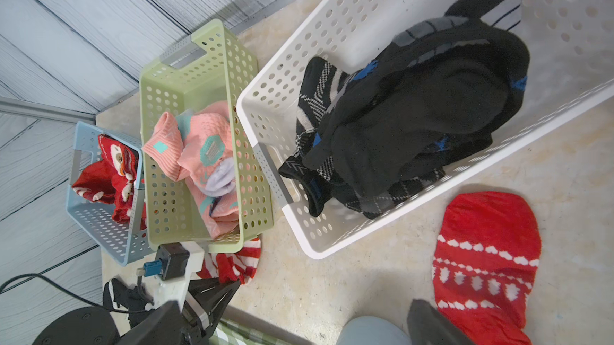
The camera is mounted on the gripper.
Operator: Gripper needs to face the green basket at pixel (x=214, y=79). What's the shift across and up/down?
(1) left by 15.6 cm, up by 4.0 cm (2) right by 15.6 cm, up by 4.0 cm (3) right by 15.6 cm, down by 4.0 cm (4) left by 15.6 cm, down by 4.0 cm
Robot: (1) left by 15.6 cm, up by 4.0 cm
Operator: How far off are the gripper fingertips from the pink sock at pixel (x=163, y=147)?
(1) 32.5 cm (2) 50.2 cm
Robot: (1) 32.5 cm
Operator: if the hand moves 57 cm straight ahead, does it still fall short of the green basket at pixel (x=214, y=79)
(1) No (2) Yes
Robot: (1) No
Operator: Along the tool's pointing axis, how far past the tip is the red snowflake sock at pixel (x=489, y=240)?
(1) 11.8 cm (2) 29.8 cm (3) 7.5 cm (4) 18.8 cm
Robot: (1) 11.8 cm
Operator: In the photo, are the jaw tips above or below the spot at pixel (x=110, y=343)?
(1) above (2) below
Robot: (1) above
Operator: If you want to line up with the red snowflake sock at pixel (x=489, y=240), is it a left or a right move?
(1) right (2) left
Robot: (1) right
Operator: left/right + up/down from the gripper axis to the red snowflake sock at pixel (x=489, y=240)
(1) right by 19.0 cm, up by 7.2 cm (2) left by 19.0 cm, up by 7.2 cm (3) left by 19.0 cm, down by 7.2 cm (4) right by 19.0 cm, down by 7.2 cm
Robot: (4) right by 19.0 cm, down by 7.2 cm
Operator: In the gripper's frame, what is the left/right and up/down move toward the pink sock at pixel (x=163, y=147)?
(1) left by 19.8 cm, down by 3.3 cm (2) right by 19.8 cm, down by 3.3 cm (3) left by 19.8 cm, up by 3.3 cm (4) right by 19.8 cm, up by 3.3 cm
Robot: (1) left by 19.8 cm, down by 3.3 cm
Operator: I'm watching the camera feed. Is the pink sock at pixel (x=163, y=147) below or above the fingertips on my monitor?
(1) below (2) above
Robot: (2) above
